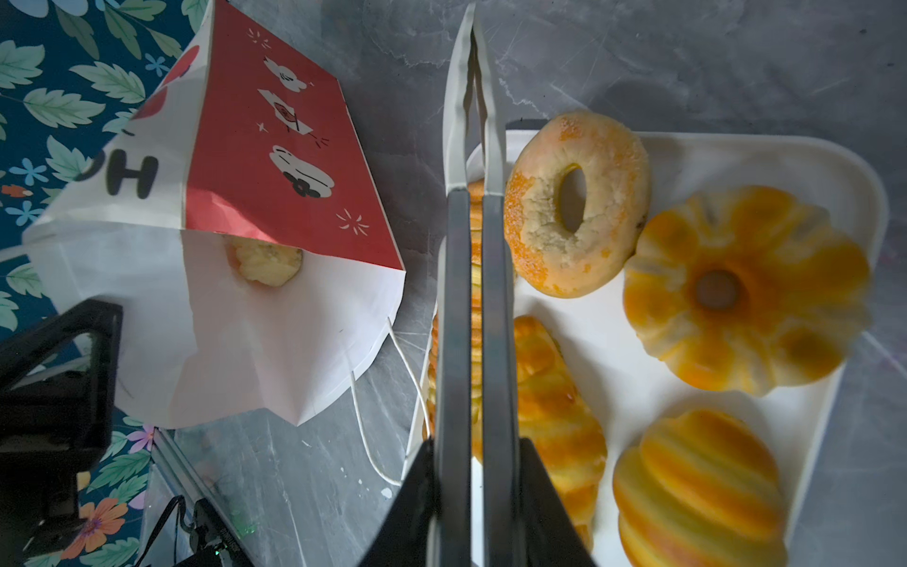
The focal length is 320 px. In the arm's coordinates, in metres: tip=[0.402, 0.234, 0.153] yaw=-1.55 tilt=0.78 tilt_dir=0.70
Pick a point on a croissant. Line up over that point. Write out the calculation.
Croissant: pixel (697, 493)
Going straight down, the gripper lands at: (569, 384)
Gap right in the picture ≈ 0.058 m
Gap up in the picture ≈ -0.034 m
Picture right, in the arm's axes = (cos(yaw), sin(yaw)) = (cos(-1.55), sin(-1.55)) = (0.021, -1.000)
Picture up, in the arm's axes = (-sin(yaw), cos(yaw)) = (1.000, 0.021)
Move = gap right * picture right + gap up * picture up = 0.058 * (0.021, -1.000) + (-0.034) * (1.000, 0.021) = (-0.033, -0.059) m
Target = tip + move = (0.402, 0.234) + (-0.033, -0.059) = (0.369, 0.175) m
Distance to move = sqrt((-0.033)^2 + (-0.059)^2) = 0.068 m
Lined up already (within 0.02 m)? 0.068 >= 0.02, so no
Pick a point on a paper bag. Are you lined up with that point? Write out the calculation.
Paper bag: pixel (237, 156)
Going straight down, the gripper lands at: (569, 384)
Gap right in the picture ≈ -0.135 m
Gap up in the picture ≈ 0.115 m
Picture right, in the arm's axes = (cos(yaw), sin(yaw)) = (cos(-1.55), sin(-1.55)) = (0.021, -1.000)
Picture up, in the arm's axes = (-sin(yaw), cos(yaw)) = (1.000, 0.021)
Move = gap right * picture right + gap up * picture up = -0.135 * (0.021, -1.000) + 0.115 * (1.000, 0.021) = (0.112, 0.137) m
Target = tip + move = (0.402, 0.234) + (0.112, 0.137) = (0.514, 0.371) m
Distance to move = sqrt(0.112^2 + 0.137^2) = 0.177 m
Lined up (within 0.02 m)? 0.177 >= 0.02, so no
